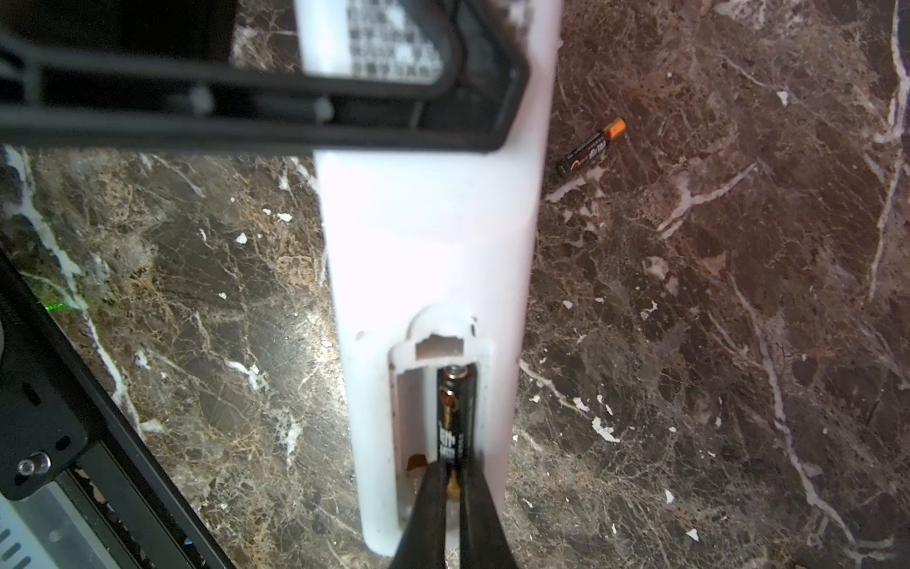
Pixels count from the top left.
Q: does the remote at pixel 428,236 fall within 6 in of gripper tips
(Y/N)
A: Y
